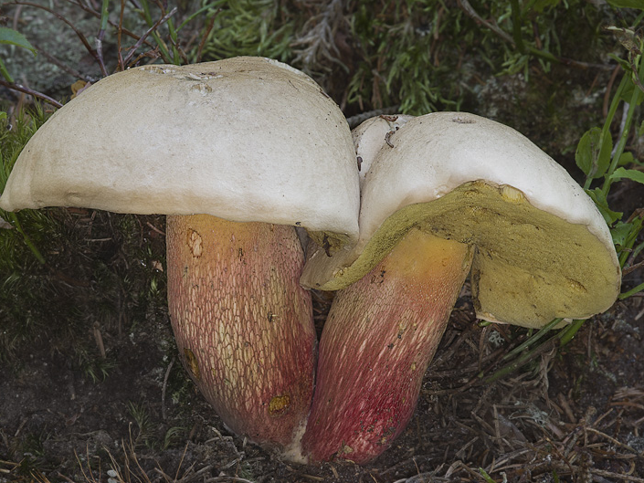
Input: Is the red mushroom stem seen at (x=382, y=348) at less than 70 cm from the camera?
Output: Yes.
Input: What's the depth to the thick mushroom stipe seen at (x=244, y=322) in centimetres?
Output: 29.1 cm.
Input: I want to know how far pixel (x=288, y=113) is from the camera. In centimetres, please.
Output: 25.4 cm.
